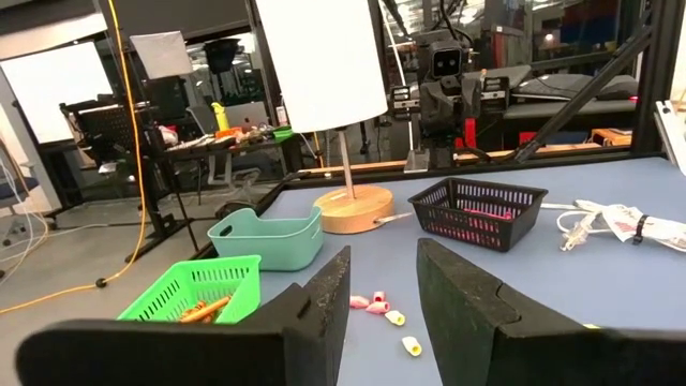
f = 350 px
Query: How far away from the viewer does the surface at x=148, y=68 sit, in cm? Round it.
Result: 229 cm
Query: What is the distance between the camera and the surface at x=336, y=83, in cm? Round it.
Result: 49 cm
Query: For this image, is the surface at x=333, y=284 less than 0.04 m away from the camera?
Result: no
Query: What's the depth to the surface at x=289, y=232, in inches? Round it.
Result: 22 in
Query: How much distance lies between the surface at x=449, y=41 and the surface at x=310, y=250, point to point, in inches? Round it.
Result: 15 in
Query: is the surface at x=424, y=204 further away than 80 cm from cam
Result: no
